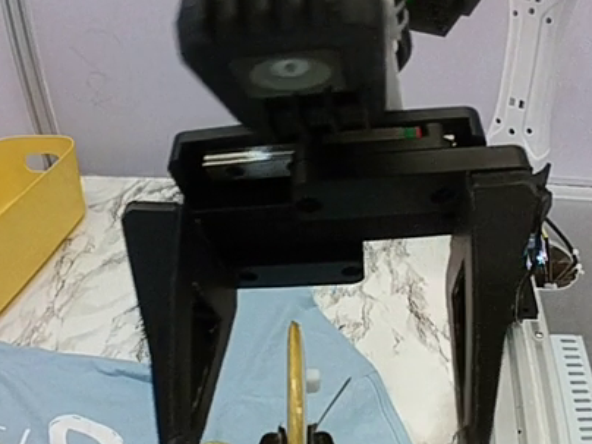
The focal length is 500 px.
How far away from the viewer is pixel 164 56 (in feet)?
2.42

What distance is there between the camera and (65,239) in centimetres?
66.3

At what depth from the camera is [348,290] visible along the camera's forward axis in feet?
1.79

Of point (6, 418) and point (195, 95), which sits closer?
point (6, 418)

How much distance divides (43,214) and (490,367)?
608mm

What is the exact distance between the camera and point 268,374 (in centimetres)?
45.9

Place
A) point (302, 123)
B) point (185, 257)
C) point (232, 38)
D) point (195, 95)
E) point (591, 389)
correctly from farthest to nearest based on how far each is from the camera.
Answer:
point (195, 95) → point (591, 389) → point (185, 257) → point (302, 123) → point (232, 38)

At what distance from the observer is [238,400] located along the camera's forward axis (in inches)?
17.09

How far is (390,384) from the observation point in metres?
0.44

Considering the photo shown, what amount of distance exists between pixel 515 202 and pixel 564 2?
0.35 metres

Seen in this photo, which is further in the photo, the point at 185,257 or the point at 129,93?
the point at 129,93

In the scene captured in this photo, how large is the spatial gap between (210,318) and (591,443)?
15.10 inches

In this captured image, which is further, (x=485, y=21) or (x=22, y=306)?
(x=485, y=21)

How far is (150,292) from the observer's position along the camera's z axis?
0.459 ft

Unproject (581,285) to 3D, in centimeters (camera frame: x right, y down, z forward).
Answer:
(33.8, 7.8, 51.9)

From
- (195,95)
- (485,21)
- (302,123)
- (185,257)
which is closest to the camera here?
(302,123)

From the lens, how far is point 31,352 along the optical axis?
486mm

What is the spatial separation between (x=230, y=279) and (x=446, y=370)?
33.1 centimetres

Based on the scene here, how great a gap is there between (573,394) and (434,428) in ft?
0.47

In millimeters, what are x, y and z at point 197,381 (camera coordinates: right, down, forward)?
(-32, 52, 152)

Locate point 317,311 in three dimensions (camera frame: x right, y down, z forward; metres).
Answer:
(0.023, 0.095, 0.522)

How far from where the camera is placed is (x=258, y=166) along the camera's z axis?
157 millimetres

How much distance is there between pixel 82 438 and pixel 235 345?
7.08 inches
